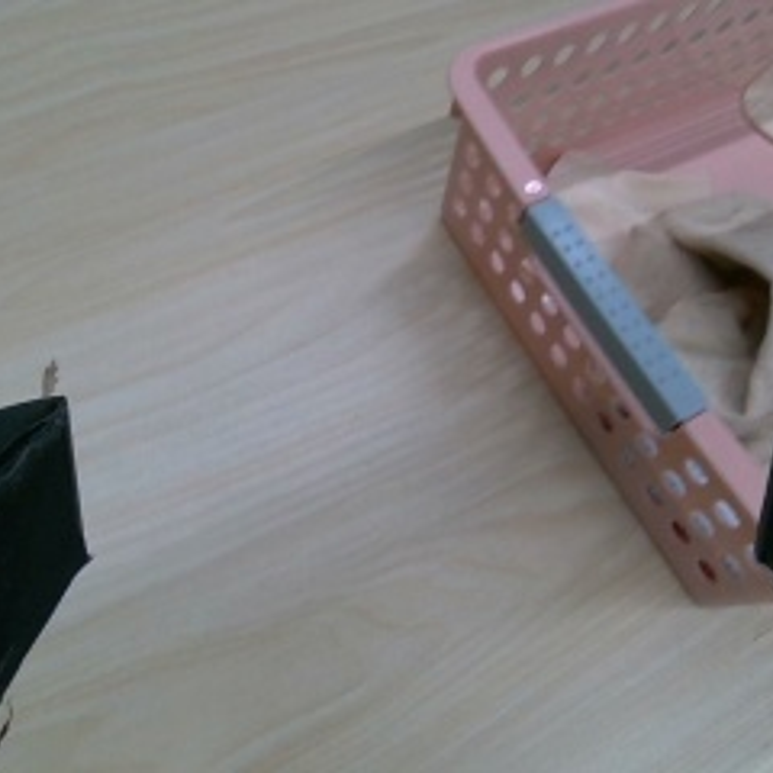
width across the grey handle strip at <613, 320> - 1.6 cm
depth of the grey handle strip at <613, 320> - 20.2 cm
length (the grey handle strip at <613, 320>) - 7.9 cm
